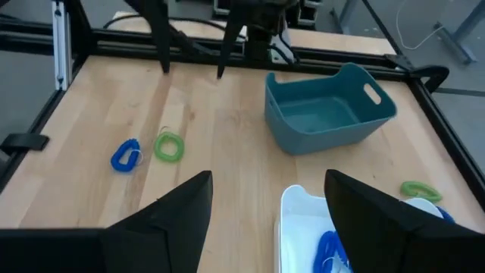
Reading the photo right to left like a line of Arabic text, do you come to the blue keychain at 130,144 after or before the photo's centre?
After
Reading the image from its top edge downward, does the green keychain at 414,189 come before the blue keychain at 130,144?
No
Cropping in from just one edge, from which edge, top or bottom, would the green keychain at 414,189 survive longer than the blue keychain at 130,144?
Top
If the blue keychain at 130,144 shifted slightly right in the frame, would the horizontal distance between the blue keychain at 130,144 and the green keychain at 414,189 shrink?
Yes
